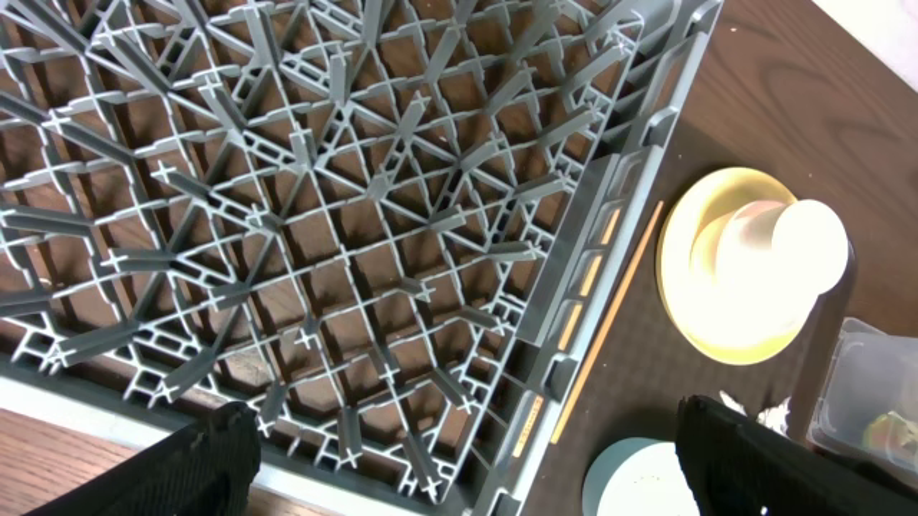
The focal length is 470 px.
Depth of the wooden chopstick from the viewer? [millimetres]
426

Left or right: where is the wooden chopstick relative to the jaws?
right

